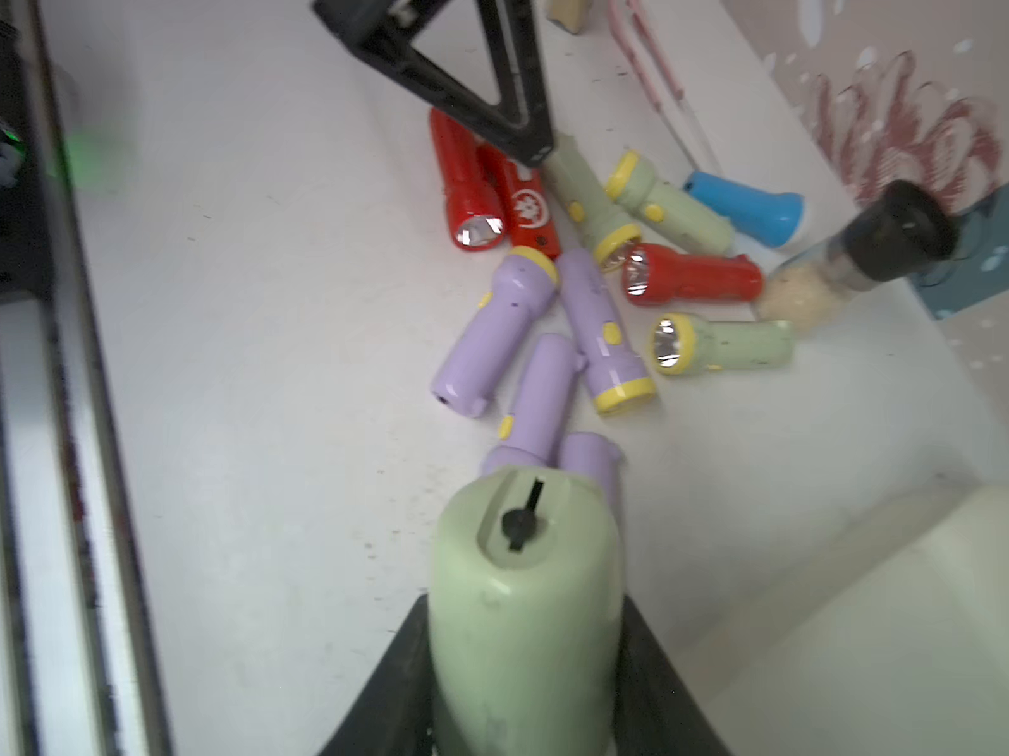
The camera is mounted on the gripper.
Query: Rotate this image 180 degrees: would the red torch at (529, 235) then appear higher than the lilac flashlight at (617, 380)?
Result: no
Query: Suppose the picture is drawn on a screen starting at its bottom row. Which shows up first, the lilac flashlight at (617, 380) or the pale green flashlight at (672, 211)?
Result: the lilac flashlight
